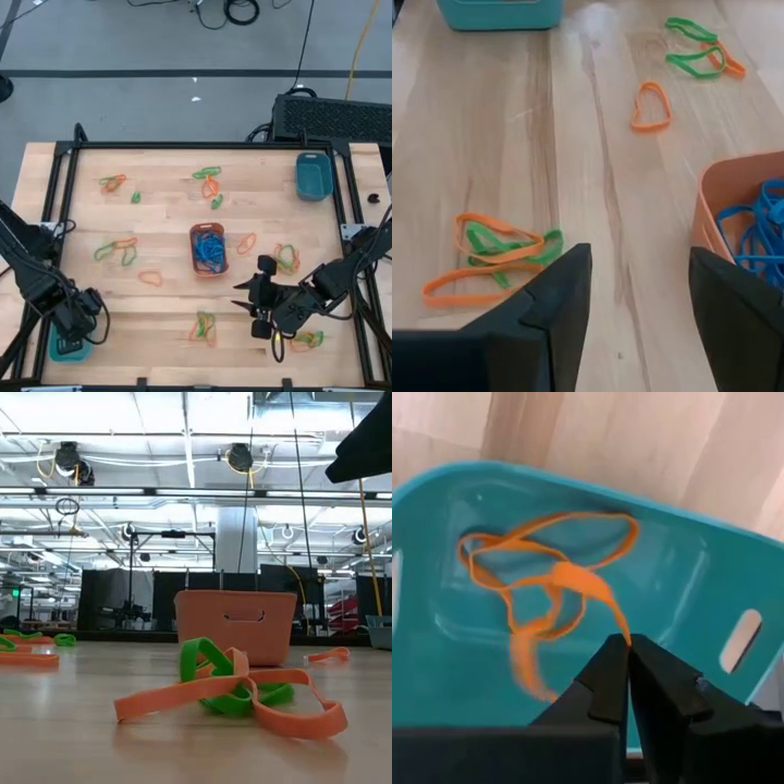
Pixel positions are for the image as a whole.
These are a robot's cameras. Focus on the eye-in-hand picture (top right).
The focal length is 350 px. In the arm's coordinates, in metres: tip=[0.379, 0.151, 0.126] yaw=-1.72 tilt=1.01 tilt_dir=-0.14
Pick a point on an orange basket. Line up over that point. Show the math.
Orange basket: pixel (738, 179)
Where the gripper would land: (630, 359)
Offset right in the image: about 0.082 m
Offset up in the image: about 0.116 m
Image right, in the arm's axes = (cos(yaw), sin(yaw)) = (cos(-1.72), sin(-1.72)) = (-0.149, -0.989)
Image up, in the arm's axes = (-sin(yaw), cos(yaw)) = (0.989, -0.149)
Move = offset right * image right + offset up * image up = 0.082 * (-0.149, -0.989) + 0.116 * (0.989, -0.149) = (0.103, -0.098) m
New position = tip + move = (0.379, 0.151) + (0.103, -0.098) = (0.482, 0.053) m
Distance to move = sqrt(0.103^2 + (-0.098)^2) = 0.142 m
Already lined up (within 0.02 m)? 0.142 >= 0.02, so no
